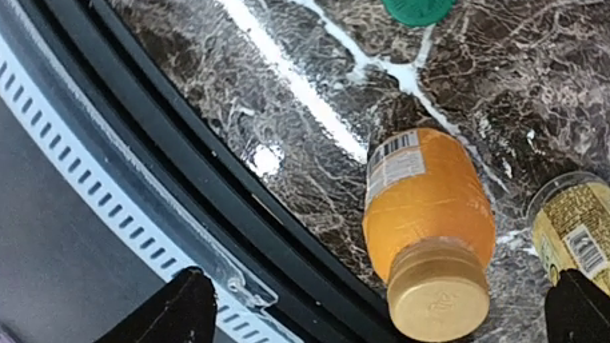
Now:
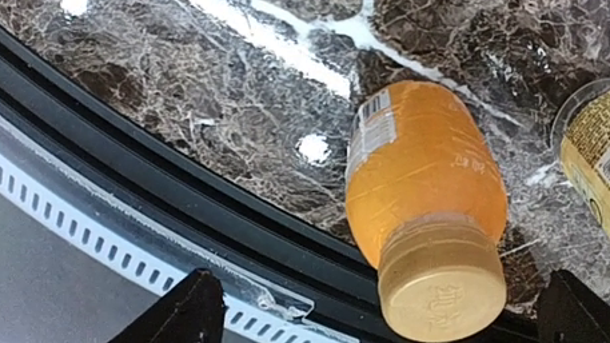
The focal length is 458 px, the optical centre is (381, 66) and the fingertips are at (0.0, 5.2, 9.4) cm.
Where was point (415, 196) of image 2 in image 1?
[436, 221]
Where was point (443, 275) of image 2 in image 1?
[451, 284]
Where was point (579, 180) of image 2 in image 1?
[546, 248]
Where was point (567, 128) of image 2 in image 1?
[546, 204]
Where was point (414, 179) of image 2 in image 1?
[438, 207]
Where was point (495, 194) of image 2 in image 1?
[490, 236]
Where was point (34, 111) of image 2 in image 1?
[80, 47]
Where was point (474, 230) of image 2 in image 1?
[475, 257]
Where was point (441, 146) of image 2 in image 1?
[460, 187]
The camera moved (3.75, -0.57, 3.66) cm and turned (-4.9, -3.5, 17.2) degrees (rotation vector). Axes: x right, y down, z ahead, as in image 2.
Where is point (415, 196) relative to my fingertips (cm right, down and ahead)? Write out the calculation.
Same point in image 1: (436, 221)
Lens distortion: small
Corrected for the turn = (436, 221) rotated by (4.9, 3.5, -17.2) degrees = (500, 154)
Parallax in x = 500 − 415 = 85 px
Pixels from centre = 500 − 381 = 119 px
Depth = (focal length × move right − pixels from centre × move ahead) / parallax = (458 × 3.75 − 119 × 3.66) / 85 = (1717.5 − 435.54) / 85 = 1281.96 / 85 = 15.1 cm
Right of the camera = (x − centre x) × depth / focal length = (415 − 381) × 15.1 / 458 = 1.1 cm
Down from the camera = (y − centre y) × depth / focal length = (196 − 66) × 15.1 / 458 = 4.3 cm
From the fingertips = (right, down, depth) − fingertips = (1.1, 4.3, 15.1) − (0.0, 5.2, 9.4) = (1.1, -0.9, 5.7) cm
If I closed now, would that point be between the fingertips? no
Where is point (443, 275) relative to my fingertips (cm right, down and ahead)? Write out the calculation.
Same point in image 1: (451, 284)
Lens distortion: too large to triangulate
Depth ≈ 12.0 cm
Right of the camera ≈ 1.8 cm
Down from the camera ≈ 5.9 cm
From the fingertips = (right, down, depth) − fingertips = (1.8, 5.9, 12.0) − (0.0, 5.2, 9.4) = (1.8, 0.7, 2.6) cm
If I closed now, would that point be between the fingertips? no
